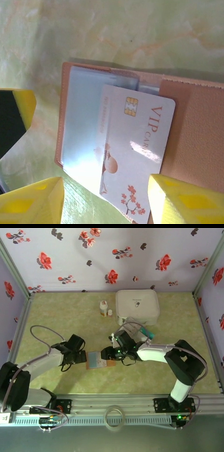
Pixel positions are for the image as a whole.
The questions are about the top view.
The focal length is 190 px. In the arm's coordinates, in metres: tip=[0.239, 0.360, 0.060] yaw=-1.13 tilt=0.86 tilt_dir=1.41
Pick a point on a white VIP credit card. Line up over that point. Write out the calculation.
White VIP credit card: pixel (137, 149)
Spot straight below the gripper: (147, 166)
Gap right in the picture ≈ -0.007 m
Gap up in the picture ≈ 0.010 m
Picture right, in the arm's axes = (cos(yaw), sin(yaw)) = (cos(-1.13), sin(-1.13)) = (0.427, -0.904)
Picture up, in the arm's axes = (-sin(yaw), cos(yaw)) = (0.904, 0.427)
Move = gap right * picture right + gap up * picture up = -0.007 * (0.427, -0.904) + 0.010 * (0.904, 0.427) = (0.006, 0.011) m
New position = tip + move = (0.239, 0.360) + (0.006, 0.011) = (0.245, 0.371) m
Length of the move = sqrt(0.006^2 + 0.011^2) = 0.013 m
Lined up already (within 0.02 m)? 0.013 < 0.02, so yes
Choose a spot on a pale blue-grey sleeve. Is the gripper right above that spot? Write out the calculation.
Pale blue-grey sleeve: pixel (82, 116)
Spot straight below the gripper: (147, 166)
Gap right in the picture ≈ -0.064 m
Gap up in the picture ≈ 0.033 m
Picture right, in the arm's axes = (cos(yaw), sin(yaw)) = (cos(-1.13), sin(-1.13)) = (0.427, -0.904)
Picture up, in the arm's axes = (-sin(yaw), cos(yaw)) = (0.904, 0.427)
Move = gap right * picture right + gap up * picture up = -0.064 * (0.427, -0.904) + 0.033 * (0.904, 0.427) = (0.003, 0.072) m
New position = tip + move = (0.239, 0.360) + (0.003, 0.072) = (0.242, 0.432) m
Length of the move = sqrt(0.003^2 + 0.072^2) = 0.072 m
Lined up (within 0.02 m)? 0.072 >= 0.02, so no
